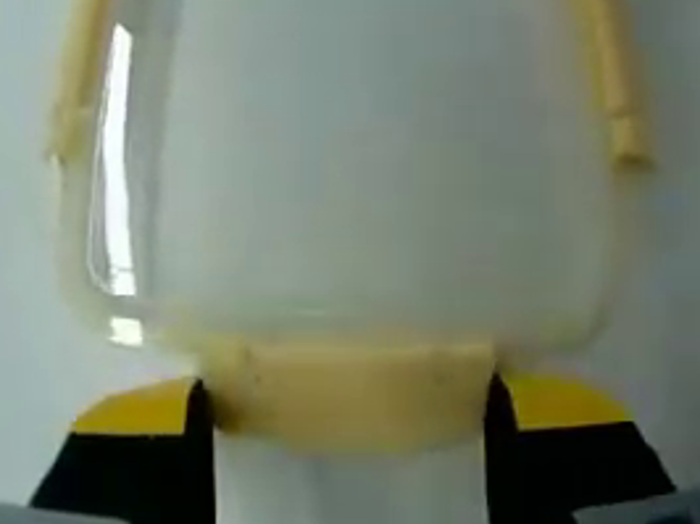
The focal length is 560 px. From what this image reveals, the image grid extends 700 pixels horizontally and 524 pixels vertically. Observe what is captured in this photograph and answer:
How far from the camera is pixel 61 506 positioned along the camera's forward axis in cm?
6.9

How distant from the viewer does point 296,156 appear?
0.459 feet

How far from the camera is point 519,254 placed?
138 mm

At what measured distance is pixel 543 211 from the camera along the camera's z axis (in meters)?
0.139

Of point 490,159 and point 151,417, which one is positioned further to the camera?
point 490,159

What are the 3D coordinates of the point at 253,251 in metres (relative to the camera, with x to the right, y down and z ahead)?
(-0.024, -0.002, 0.138)

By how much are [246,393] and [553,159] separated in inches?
3.81

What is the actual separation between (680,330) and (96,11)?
0.639 ft

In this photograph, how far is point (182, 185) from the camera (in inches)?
5.48

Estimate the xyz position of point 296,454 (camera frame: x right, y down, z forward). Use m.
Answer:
(-0.013, 0.048, 0.132)

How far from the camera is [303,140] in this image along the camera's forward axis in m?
0.140

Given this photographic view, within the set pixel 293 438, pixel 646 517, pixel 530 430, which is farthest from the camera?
pixel 293 438

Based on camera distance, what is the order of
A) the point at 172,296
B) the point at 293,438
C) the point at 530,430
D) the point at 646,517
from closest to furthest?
the point at 646,517 < the point at 530,430 < the point at 293,438 < the point at 172,296

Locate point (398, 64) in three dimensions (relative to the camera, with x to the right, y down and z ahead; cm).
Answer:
(1.3, -5.3, 14.2)

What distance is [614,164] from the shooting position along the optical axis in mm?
140

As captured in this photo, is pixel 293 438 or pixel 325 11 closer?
pixel 293 438

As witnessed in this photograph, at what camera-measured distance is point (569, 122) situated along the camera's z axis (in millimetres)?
141

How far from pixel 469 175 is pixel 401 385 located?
0.059 metres

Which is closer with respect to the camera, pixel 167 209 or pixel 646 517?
pixel 646 517

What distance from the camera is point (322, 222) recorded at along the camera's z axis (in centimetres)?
13.8

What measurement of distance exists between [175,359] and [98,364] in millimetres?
22

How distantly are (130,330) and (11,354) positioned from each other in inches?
1.54

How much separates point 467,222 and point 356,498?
76 millimetres
